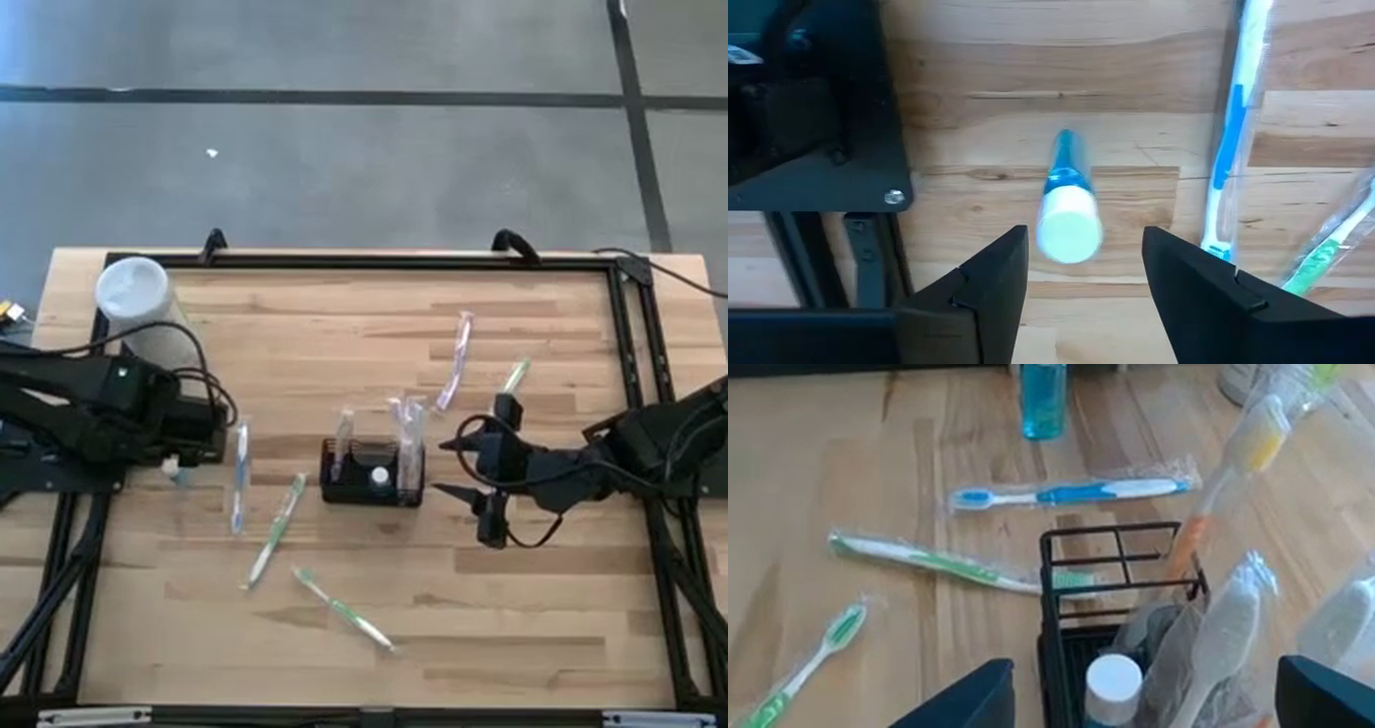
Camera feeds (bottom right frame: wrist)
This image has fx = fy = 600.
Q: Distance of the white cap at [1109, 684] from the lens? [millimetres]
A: 238
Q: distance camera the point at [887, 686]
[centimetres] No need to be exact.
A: 35
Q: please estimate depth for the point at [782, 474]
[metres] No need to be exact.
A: 0.48
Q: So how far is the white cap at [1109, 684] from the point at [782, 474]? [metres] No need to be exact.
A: 0.35
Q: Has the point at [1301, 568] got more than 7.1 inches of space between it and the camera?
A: Yes.
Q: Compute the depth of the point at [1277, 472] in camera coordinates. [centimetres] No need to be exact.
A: 49
